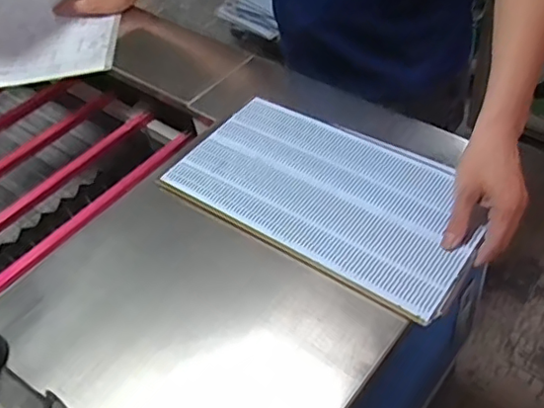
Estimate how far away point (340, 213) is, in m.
0.665
